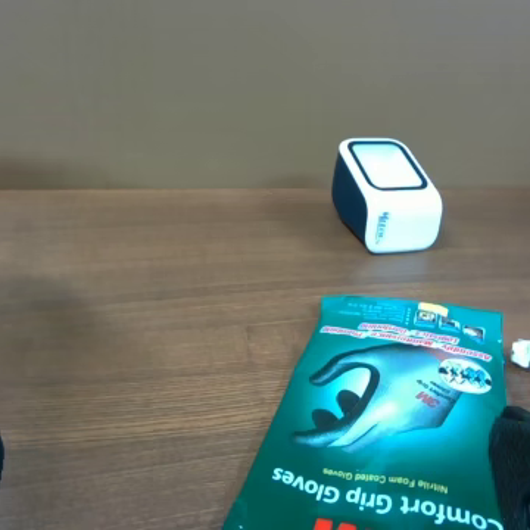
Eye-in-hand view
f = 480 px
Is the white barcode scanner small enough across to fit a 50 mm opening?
nope
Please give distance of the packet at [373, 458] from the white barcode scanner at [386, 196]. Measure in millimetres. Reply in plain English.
Roughly 291 mm in a straight line.
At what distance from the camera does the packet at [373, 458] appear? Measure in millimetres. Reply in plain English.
258 mm from the camera.
